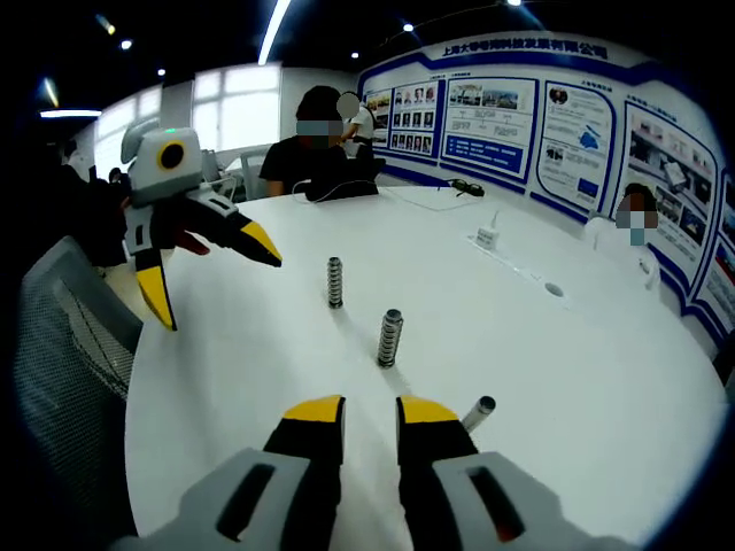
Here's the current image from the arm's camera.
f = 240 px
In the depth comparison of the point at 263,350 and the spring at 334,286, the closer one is the point at 263,350.
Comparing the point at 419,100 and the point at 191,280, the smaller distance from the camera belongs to the point at 191,280.
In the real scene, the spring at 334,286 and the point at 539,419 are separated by 24.1 cm, point to point.
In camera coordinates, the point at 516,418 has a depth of 15.4 cm.
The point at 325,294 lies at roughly 28.5 cm from the camera.
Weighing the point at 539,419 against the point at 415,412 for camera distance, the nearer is the point at 415,412.
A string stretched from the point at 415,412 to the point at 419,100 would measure 352.1 cm.
